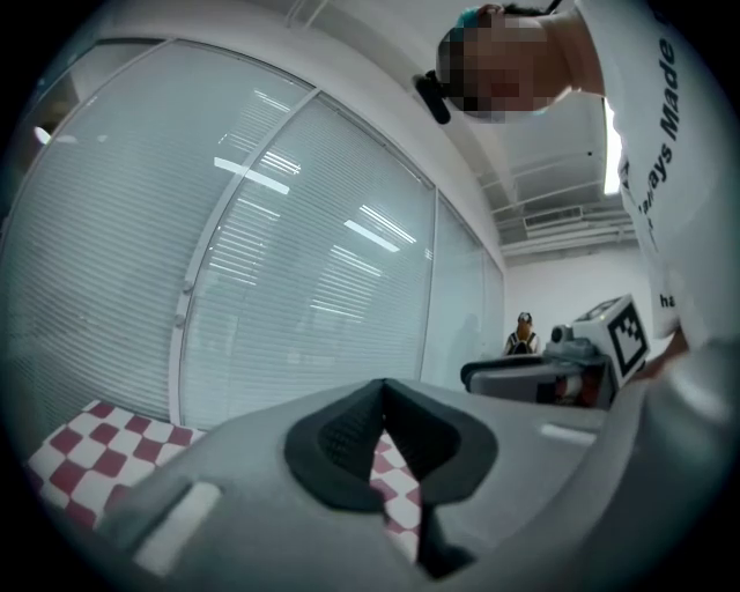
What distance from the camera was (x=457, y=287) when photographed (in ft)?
4.388

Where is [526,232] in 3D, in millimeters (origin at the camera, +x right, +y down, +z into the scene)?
(2278, -921, 2070)

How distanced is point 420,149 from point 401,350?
1519mm

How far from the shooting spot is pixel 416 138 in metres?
1.158

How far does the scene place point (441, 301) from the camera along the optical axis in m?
1.158

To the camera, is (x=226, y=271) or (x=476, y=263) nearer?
(x=226, y=271)

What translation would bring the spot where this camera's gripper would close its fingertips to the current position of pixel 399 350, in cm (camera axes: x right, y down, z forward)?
(11.6, 24.2, 76.4)

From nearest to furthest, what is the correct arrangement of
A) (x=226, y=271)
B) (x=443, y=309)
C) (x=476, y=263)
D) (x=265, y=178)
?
(x=226, y=271), (x=265, y=178), (x=443, y=309), (x=476, y=263)

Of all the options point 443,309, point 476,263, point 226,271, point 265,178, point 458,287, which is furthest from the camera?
point 476,263

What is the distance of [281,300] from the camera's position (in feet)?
1.805

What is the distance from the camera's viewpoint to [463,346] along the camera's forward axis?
1.354 m

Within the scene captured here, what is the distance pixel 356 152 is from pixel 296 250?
0.683 metres

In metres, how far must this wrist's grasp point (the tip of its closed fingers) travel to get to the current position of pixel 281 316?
0.543

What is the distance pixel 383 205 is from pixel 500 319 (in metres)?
2.337

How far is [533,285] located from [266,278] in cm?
341.6

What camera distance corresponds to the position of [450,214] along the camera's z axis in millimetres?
1412

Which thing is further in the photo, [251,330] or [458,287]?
[458,287]

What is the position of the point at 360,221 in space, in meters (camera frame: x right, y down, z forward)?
(-0.072, -0.343, 0.786)

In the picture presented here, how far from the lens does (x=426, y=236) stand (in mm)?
1112

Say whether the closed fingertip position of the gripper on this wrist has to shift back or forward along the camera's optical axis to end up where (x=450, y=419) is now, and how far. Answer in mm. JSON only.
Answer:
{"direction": "back", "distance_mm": 48}

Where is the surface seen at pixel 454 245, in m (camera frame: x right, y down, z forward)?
(0.675, -0.410, 1.382)

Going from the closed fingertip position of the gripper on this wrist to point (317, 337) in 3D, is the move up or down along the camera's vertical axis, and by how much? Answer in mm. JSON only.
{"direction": "down", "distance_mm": 107}

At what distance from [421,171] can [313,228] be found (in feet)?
3.327

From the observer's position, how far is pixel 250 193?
0.481m

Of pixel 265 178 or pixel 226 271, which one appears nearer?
pixel 226 271

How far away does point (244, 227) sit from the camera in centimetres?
47.5

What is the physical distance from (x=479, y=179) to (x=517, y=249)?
1.239 meters
